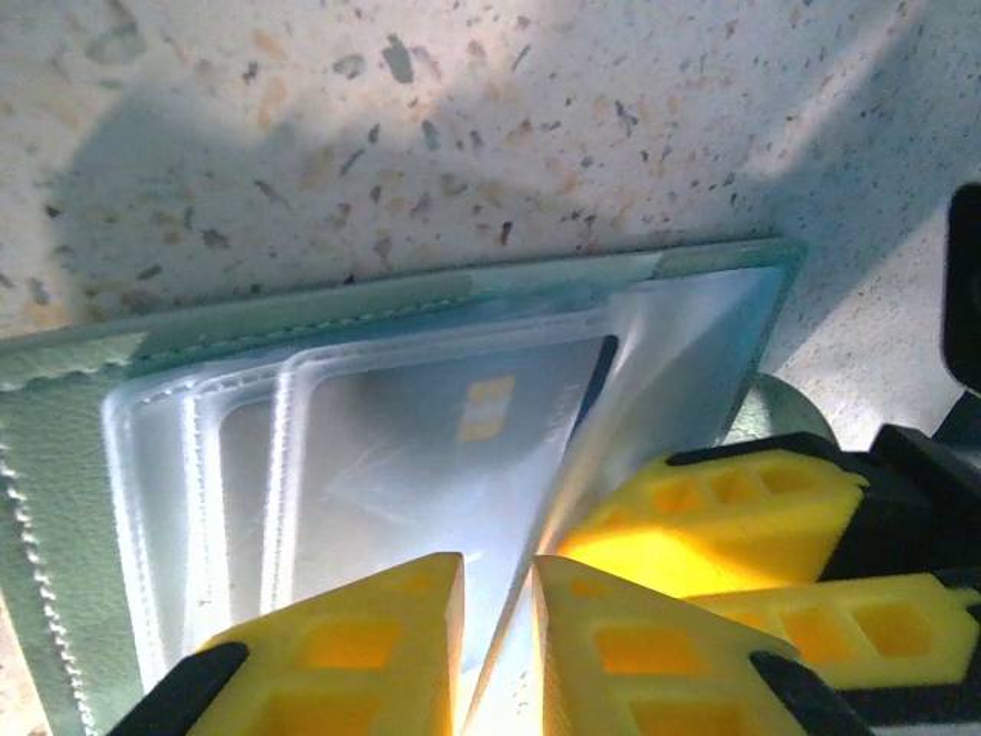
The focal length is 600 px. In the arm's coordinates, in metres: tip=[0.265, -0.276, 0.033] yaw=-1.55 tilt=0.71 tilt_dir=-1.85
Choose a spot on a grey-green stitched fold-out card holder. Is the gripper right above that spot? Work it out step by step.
Grey-green stitched fold-out card holder: at (59, 552)
Where the gripper would land: (427, 507)
Offset right in the image ~ -0.047 m
Offset up in the image ~ 0.026 m (measured parallel to the ground, though from here the point appears below the landing spot)
Image right, in the arm's axes = (cos(yaw), sin(yaw)) = (cos(-1.55), sin(-1.55)) = (0.021, -1.000)
Image up, in the arm's axes = (-sin(yaw), cos(yaw)) = (1.000, 0.021)
Move = offset right * image right + offset up * image up = -0.047 * (0.021, -1.000) + 0.026 * (1.000, 0.021) = (0.025, 0.048) m
New position = tip + move = (0.265, -0.276) + (0.025, 0.048) = (0.290, -0.228) m
Distance to move = sqrt(0.025**2 + 0.048**2) = 0.054 m
Lined up (within 0.02 m)? 0.054 >= 0.02, so no
